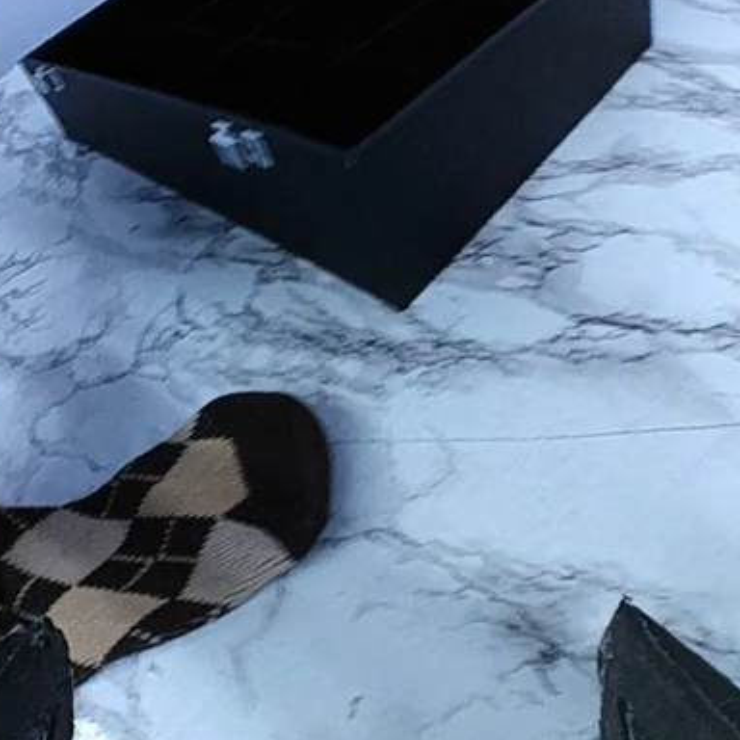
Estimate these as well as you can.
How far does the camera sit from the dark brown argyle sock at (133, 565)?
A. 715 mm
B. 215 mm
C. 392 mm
B.

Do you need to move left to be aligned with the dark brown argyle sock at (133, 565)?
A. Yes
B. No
A.

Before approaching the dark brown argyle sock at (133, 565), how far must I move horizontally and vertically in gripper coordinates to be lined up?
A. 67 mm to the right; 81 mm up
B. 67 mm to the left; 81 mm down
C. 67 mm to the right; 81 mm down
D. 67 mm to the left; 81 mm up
B.

